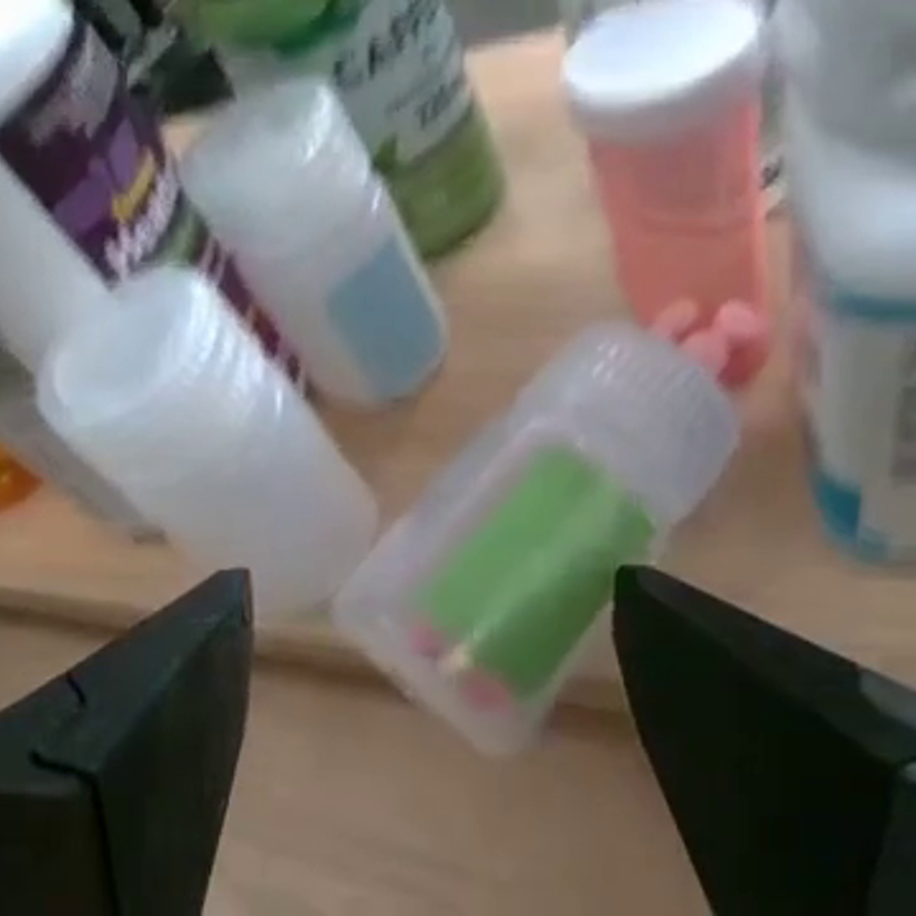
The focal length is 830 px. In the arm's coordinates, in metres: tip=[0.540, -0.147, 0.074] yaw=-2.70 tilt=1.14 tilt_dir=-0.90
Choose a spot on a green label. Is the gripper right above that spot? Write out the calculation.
Green label: pixel (540, 573)
Spot straight below the gripper: (590, 774)
Gap right in the picture ≈ 0.011 m, ignoring height (the point only appears left of the landing spot because of the viewpoint)
Gap up in the picture ≈ 0.002 m
Picture right, in the arm's axes = (cos(yaw), sin(yaw)) = (cos(-2.70), sin(-2.70)) = (-0.904, -0.427)
Picture up, in the arm's axes = (-sin(yaw), cos(yaw)) = (0.427, -0.904)
Move = gap right × picture right + gap up × picture up = 0.011 × (-0.904, -0.427) + 0.002 × (0.427, -0.904) = (-0.009, -0.007) m
Goal = tip + move = (0.540, -0.147) + (-0.009, -0.007) = (0.531, -0.154) m
Distance to move = √((-0.009)² + (-0.007)²) = 0.011 m
Lined up (within 0.02 m)? 0.011 < 0.02, so yes
